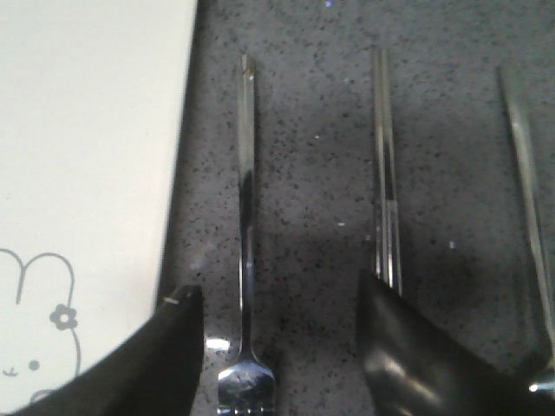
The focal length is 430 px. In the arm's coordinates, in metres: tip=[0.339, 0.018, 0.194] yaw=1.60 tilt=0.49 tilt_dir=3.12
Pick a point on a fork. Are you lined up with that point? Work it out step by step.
Fork: at (246, 224)
Where the gripper would land: (280, 289)
Gap right in the picture ≈ -0.015 m
Gap up in the picture ≈ 0.030 m
Picture right, in the arm's axes = (cos(yaw), sin(yaw)) = (cos(1.60), sin(1.60)) = (-0.029, 1.000)
Picture up, in the arm's axes = (-sin(yaw), cos(yaw)) = (-1.000, -0.029)
Move = gap right × picture right + gap up × picture up = -0.015 × (-0.029, 1.000) + 0.030 × (-1.000, -0.029) = (-0.030, -0.016) m
Goal = tip + move = (0.339, 0.018) + (-0.030, -0.016) = (0.309, 0.002) m
Length of the move = √((-0.030)² + (-0.016)²) = 0.034 m
Lined up (within 0.02 m)? 0.034 ≥ 0.02, so no
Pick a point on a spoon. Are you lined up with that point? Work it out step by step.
Spoon: at (527, 191)
Where the gripper would land: (280, 289)
Gap right in the picture ≈ 0.119 m
Gap up in the picture ≈ 0.045 m
Picture right, in the arm's axes = (cos(yaw), sin(yaw)) = (cos(1.60), sin(1.60)) = (-0.029, 1.000)
Picture up, in the arm's axes = (-sin(yaw), cos(yaw)) = (-1.000, -0.029)
Move = gap right × picture right + gap up × picture up = 0.119 × (-0.029, 1.000) + 0.045 × (-1.000, -0.029) = (-0.048, 0.118) m
Goal = tip + move = (0.339, 0.018) + (-0.048, 0.118) = (0.291, 0.136) m
Length of the move = √((-0.048)² + 0.118²) = 0.127 m
Lined up (within 0.02 m)? 0.127 ≥ 0.02, so no
